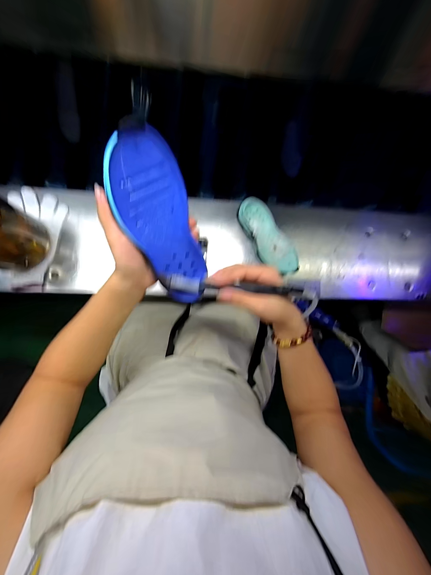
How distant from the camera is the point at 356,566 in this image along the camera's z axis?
141 millimetres

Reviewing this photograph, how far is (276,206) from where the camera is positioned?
2.035 feet

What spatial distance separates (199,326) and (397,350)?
639 millimetres

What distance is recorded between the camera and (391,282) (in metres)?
0.607

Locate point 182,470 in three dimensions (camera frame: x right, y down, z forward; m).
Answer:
(-0.024, 0.134, 0.165)

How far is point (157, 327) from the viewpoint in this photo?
495 mm

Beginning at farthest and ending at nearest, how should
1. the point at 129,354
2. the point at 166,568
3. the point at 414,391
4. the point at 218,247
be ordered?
the point at 414,391 > the point at 218,247 > the point at 129,354 > the point at 166,568

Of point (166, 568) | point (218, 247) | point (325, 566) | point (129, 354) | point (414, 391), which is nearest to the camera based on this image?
point (166, 568)

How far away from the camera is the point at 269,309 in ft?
0.912

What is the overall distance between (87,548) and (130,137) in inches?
11.92

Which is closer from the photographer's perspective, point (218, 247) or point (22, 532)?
point (22, 532)

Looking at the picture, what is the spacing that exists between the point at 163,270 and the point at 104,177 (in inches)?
4.70

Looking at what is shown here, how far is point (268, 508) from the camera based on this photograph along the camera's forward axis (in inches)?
6.11

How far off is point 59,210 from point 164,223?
0.412m

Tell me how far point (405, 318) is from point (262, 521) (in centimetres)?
86.8

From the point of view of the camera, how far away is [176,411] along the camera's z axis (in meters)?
0.227

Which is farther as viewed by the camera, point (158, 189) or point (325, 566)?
point (158, 189)

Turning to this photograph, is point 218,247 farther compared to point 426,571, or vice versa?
point 218,247

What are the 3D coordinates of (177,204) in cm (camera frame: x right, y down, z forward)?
(-4.5, -9.8, 26.7)

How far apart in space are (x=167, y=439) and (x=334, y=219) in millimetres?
627

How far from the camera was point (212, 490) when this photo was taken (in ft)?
0.519

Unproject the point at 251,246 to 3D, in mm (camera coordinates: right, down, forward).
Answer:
(88, -100, 548)

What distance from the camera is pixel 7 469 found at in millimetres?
182
